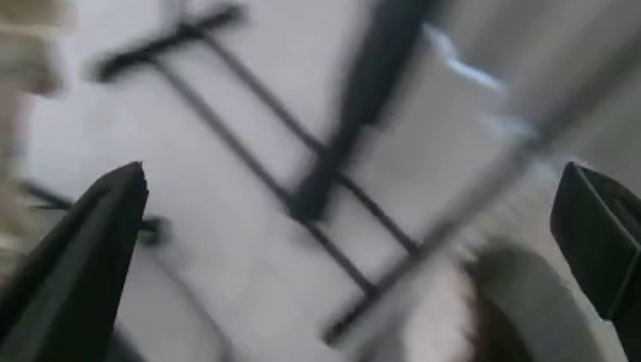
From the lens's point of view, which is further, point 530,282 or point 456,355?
point 530,282

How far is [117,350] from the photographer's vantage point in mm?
684

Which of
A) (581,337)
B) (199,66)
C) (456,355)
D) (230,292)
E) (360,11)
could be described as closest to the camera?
(456,355)

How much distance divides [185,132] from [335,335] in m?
0.511

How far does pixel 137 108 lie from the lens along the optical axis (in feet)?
3.792

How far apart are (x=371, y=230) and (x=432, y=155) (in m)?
0.275

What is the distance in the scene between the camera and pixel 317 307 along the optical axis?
106.0 centimetres

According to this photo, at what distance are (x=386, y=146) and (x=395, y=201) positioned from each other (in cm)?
14.4

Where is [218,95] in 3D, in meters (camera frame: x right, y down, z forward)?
(-0.226, -0.189, 1.231)

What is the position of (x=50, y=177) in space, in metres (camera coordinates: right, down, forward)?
(-0.508, -0.007, 1.032)

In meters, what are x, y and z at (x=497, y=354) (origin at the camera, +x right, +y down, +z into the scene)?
(0.317, 0.311, 0.995)

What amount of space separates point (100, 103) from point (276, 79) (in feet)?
1.289

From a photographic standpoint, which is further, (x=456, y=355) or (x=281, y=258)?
(x=281, y=258)

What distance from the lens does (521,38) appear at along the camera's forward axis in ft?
4.483

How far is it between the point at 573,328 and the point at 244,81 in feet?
2.729

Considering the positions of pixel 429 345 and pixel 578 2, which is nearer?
pixel 429 345

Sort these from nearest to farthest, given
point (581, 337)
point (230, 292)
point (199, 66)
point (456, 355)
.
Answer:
point (456, 355)
point (581, 337)
point (230, 292)
point (199, 66)

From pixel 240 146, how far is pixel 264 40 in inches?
12.41

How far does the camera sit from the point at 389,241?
116.8 centimetres

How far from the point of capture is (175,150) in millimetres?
1134

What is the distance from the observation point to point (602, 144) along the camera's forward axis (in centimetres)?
132.5

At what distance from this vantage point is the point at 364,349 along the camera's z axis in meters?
0.954

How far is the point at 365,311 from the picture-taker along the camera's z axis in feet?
3.497
